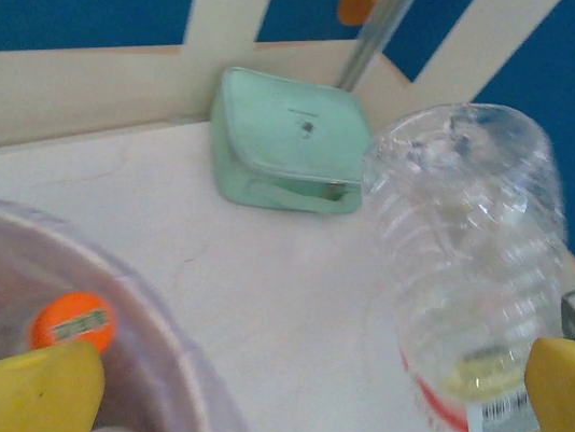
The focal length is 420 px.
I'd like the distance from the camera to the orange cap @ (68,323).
Approx. 17.9 cm.
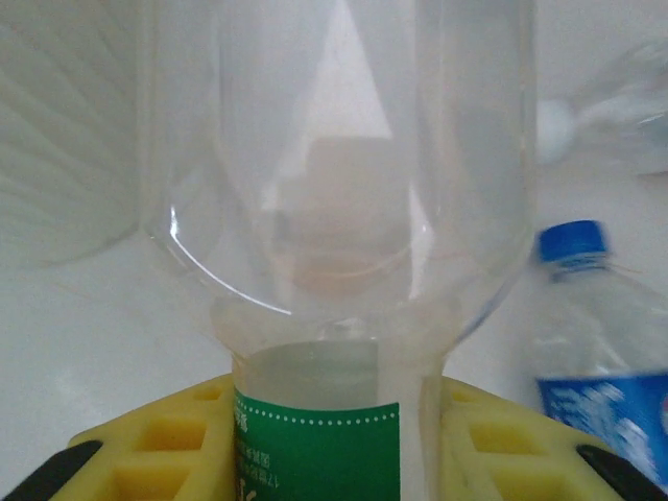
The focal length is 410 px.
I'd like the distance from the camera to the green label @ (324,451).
Approx. 5.8 cm.
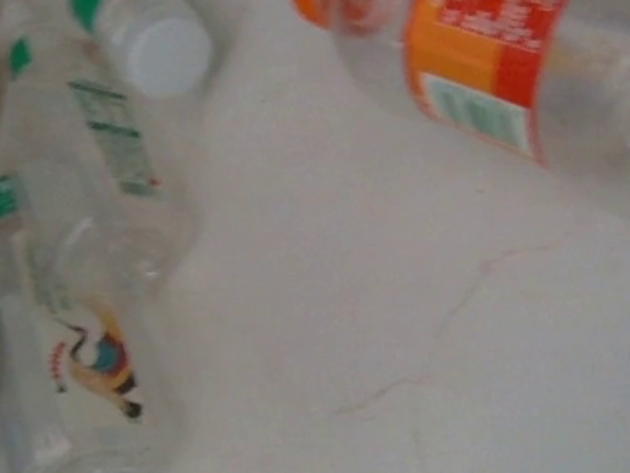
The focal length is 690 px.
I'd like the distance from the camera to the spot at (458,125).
Approx. 18.2 cm.
